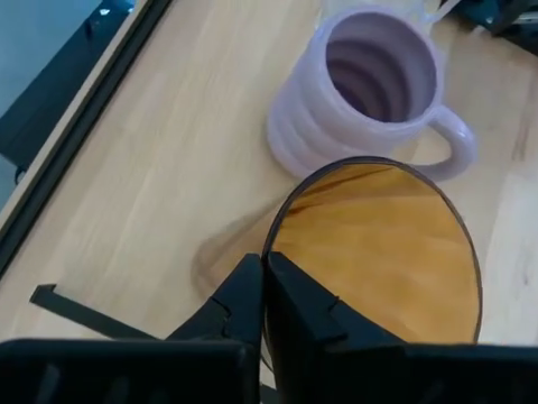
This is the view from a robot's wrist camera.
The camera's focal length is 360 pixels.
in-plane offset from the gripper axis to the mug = 0.078 metres right, 0.064 metres up.
